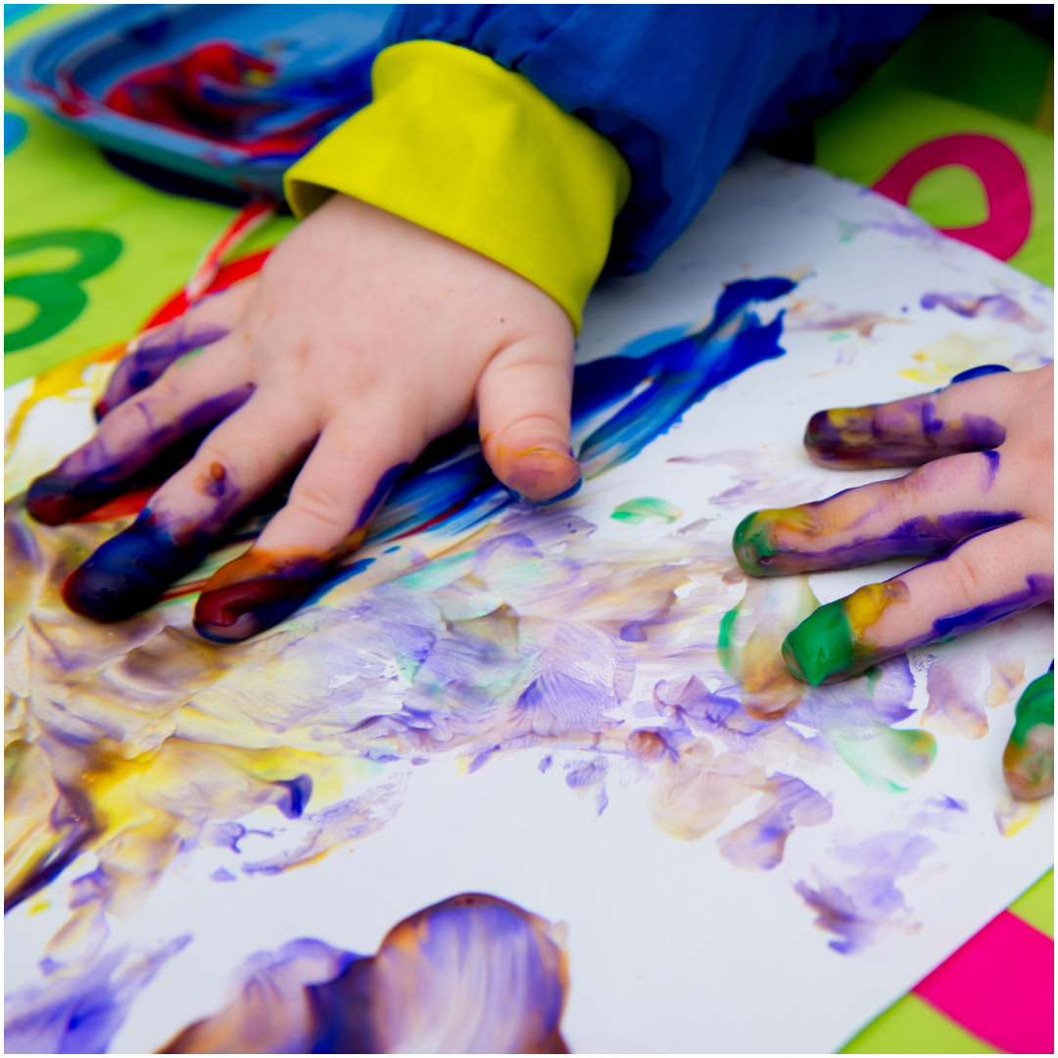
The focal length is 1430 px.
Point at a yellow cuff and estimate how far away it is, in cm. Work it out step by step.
Location: (477, 168)
Edge pixels: (354, 117), (610, 224)
Size in pixels = √((610 - 354)² + (224 - 117)²) = 277 px
True size ≈ 6.0 cm
Depth = focal length × true size / size in pixels = 1430 × 6.0 / 277 = 31.0 cm
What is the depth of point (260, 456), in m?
0.295
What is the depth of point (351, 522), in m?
0.287
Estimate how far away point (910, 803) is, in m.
0.241
